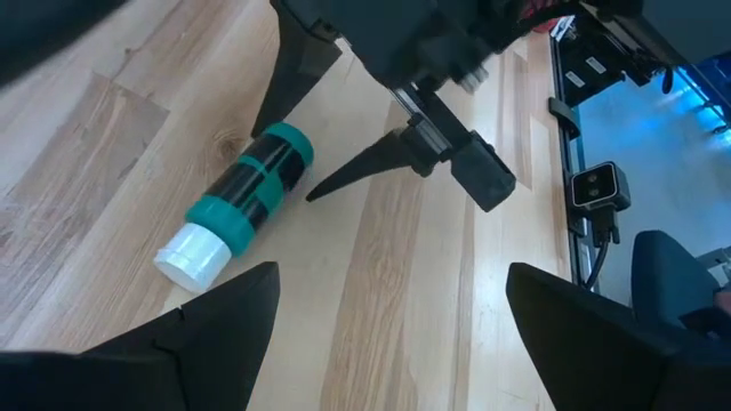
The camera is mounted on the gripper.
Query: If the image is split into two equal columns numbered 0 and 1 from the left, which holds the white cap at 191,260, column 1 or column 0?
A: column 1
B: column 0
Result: B
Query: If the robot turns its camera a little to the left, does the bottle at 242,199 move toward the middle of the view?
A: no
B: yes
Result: B
